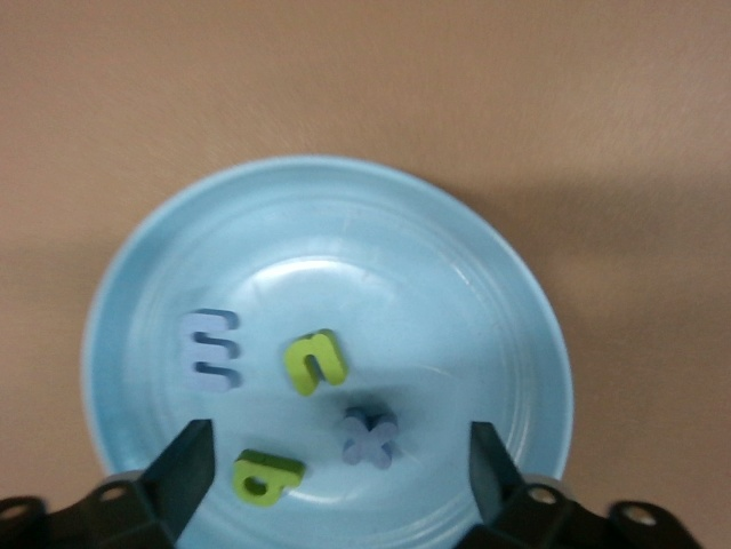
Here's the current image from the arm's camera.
Range to the blue plate seen at [479, 297]?
approximately 17.9cm

Need depth of the small green letter seen at [316, 363] from the camera.
approximately 19.5cm

Work out which of point [292, 209] and point [56, 370] is closer to the camera.
point [292, 209]

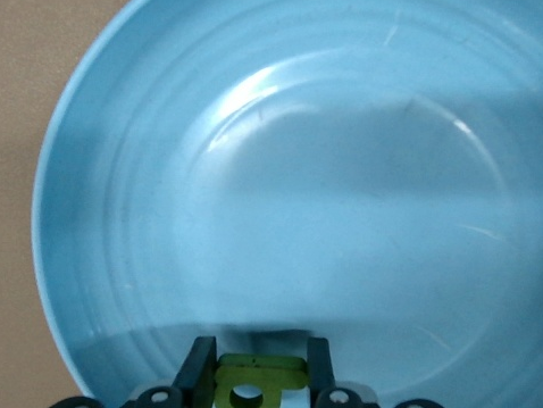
Range to point [228, 256]?
approximately 15.8cm

Need depth of point [482, 116] from the camera.
approximately 13.7cm

